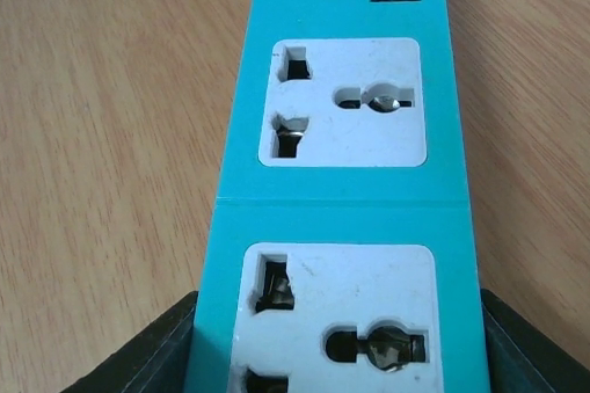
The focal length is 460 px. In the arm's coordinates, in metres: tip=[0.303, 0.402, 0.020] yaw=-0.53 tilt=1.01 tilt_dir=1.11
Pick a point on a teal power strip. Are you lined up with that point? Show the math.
Teal power strip: at (349, 170)
Where the gripper would land if lowered vertically: (337, 315)
Gap right in the image ≈ 0.006 m
Gap up in the image ≈ 0.022 m
Image right, in the arm's axes = (cos(yaw), sin(yaw)) = (cos(-0.53), sin(-0.53)) = (0.863, -0.506)
Image up, in the arm's axes = (-sin(yaw), cos(yaw)) = (0.506, 0.863)
Move = gap right × image right + gap up × image up = 0.006 × (0.863, -0.506) + 0.022 × (0.506, 0.863) = (0.016, 0.016) m
Goal = tip + move = (0.303, 0.402) + (0.016, 0.016) = (0.319, 0.418) m
Distance to move = √(0.016² + 0.016²) = 0.023 m
Lined up (within 0.02 m)? 0.023 ≥ 0.02, so no
